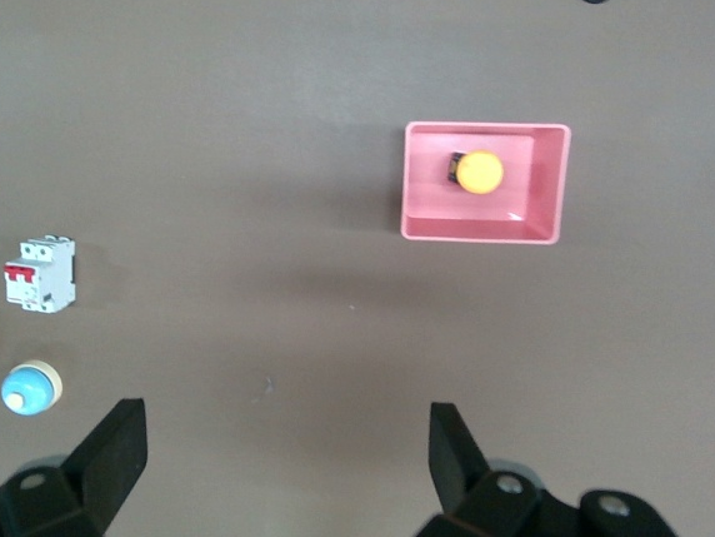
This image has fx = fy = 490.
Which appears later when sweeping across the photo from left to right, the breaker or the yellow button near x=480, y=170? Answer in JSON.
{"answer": "the yellow button"}
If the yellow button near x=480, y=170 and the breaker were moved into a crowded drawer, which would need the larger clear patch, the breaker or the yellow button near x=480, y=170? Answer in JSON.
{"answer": "the breaker"}
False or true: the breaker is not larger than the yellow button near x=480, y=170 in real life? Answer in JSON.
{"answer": "false"}
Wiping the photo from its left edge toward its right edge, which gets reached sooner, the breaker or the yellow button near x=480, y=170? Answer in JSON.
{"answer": "the breaker"}
